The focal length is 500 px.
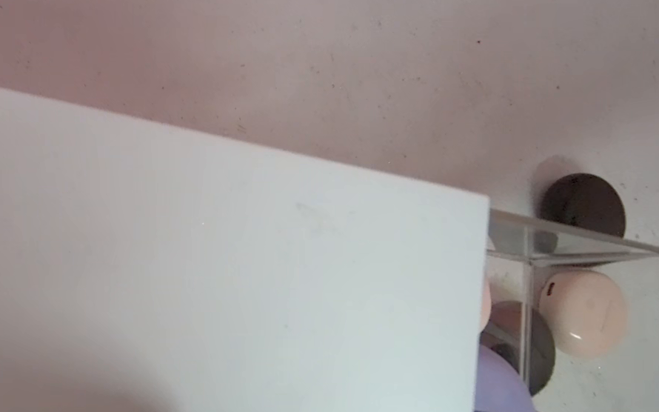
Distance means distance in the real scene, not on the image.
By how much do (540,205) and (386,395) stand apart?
0.299 metres

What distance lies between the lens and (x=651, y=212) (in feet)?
1.419

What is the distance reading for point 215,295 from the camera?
0.097m

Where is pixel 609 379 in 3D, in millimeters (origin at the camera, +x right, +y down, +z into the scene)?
(169, 105, 386)

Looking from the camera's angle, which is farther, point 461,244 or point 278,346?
point 461,244

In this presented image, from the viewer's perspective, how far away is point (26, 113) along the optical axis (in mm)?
84

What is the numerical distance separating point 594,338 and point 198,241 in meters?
0.327

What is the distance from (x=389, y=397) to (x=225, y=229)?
4.8cm

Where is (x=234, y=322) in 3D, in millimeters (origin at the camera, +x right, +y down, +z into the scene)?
(-19, 22, 98)

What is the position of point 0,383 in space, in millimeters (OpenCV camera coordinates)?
(-59, 31, 78)

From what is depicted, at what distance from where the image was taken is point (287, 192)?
10.6 cm

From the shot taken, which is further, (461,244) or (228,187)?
(461,244)

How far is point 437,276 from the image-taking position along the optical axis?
121 mm

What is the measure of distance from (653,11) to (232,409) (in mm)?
476

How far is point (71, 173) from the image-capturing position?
87mm

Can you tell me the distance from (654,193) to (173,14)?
0.361m

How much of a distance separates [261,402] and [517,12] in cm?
36.7

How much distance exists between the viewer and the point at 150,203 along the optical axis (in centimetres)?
9.3

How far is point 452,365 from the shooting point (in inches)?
4.77

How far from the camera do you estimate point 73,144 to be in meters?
0.088

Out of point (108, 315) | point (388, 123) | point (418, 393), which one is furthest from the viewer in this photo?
point (388, 123)

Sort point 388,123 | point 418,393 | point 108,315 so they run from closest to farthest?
point 108,315, point 418,393, point 388,123

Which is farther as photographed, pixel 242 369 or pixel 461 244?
pixel 461 244
